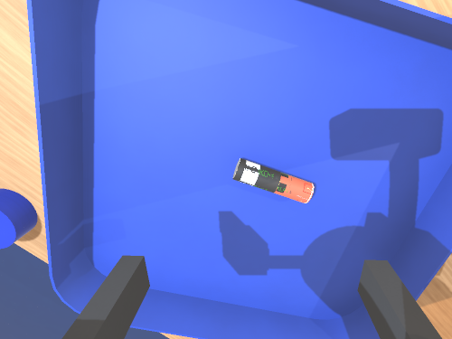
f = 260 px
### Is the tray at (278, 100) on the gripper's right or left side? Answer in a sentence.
To center on the tray, the arm must translate right.

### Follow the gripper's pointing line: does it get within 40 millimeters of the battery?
Yep.

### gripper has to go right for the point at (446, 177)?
Yep.

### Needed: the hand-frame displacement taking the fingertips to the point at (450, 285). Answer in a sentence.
The fingertips will meet the point at (450, 285) after a gripper-frame move of 214 millimeters to the right, 122 millimeters down and 120 millimeters forward.

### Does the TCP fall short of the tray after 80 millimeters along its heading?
Yep.

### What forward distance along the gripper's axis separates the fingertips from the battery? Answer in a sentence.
The axial distance from the jaws to the battery is 91 millimeters.

